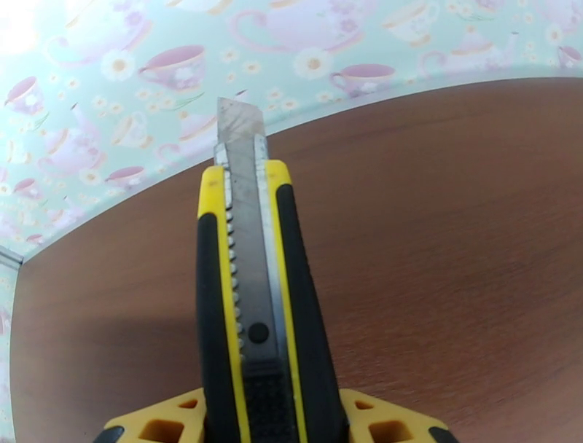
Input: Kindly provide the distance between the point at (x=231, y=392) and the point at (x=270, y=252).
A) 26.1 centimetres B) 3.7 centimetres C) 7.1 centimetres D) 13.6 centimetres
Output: B)
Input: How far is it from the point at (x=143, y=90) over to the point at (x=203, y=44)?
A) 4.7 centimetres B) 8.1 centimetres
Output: B)
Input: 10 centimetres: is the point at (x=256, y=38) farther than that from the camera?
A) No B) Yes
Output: B)
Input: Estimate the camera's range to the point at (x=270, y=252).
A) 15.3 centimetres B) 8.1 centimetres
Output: B)
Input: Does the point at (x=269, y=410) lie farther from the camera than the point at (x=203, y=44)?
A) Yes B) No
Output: B)
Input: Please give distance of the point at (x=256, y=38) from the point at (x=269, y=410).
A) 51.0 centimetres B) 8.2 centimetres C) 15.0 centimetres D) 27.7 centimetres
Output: D)
